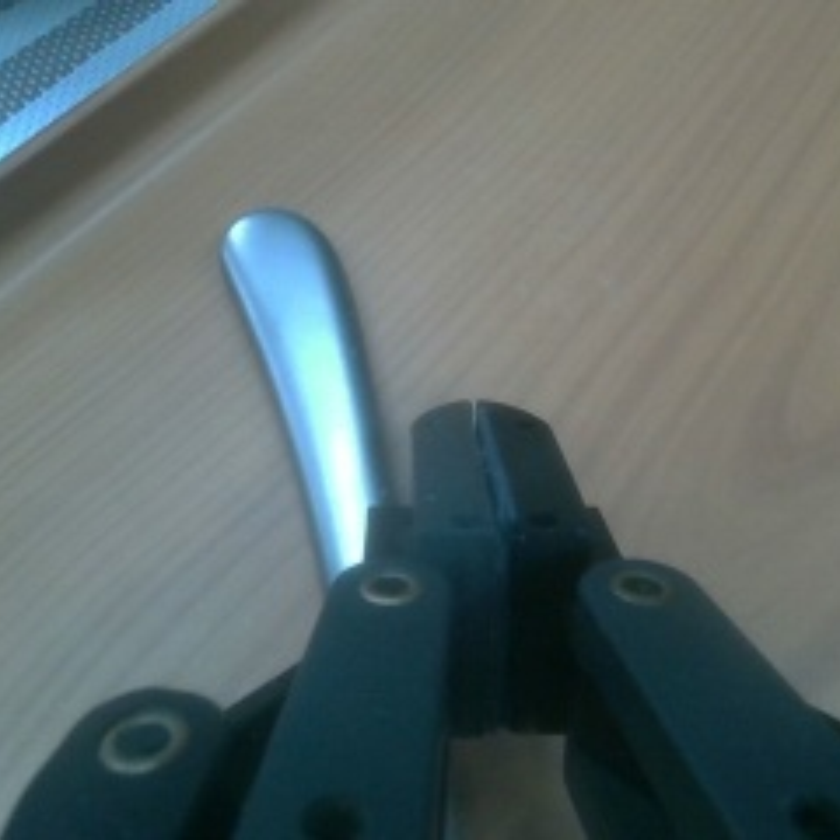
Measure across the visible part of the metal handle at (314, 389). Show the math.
Physical size ≈ 1.4 cm
Endpoints: (277, 401), (364, 374)
Size in pixels = √((364 − 277)² + (401 − 374)²) = 91 px
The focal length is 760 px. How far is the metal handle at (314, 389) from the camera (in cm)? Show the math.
Depth = focal length × physical size ÷ size in pixels = 760 × 1.4 ÷ 91 = 11.7 cm
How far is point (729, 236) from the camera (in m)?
0.136
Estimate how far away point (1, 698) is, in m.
0.101
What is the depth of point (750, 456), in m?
0.120
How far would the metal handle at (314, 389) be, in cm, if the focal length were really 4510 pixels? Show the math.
Depth = focal length × physical size ÷ size in pixels = 4510 × 1.4 ÷ 91 = 69.4 cm
